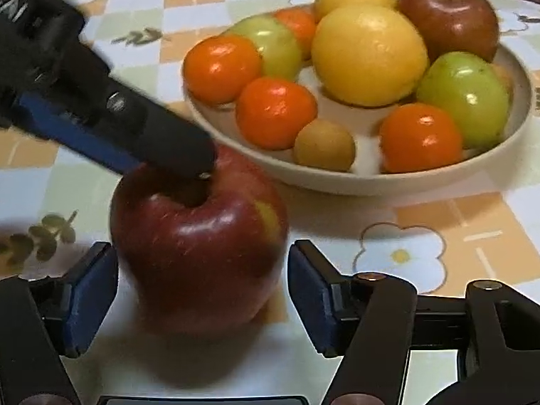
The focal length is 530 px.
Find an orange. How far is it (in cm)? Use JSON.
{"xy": [272, 109], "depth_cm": 24.8}
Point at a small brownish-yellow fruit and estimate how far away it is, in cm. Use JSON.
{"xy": [324, 145], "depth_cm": 23.3}
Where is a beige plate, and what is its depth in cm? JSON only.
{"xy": [363, 181], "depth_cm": 20.5}
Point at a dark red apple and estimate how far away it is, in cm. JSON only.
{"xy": [450, 13], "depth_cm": 26.5}
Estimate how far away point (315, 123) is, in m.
0.239
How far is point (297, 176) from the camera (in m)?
0.217
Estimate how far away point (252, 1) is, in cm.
45.7
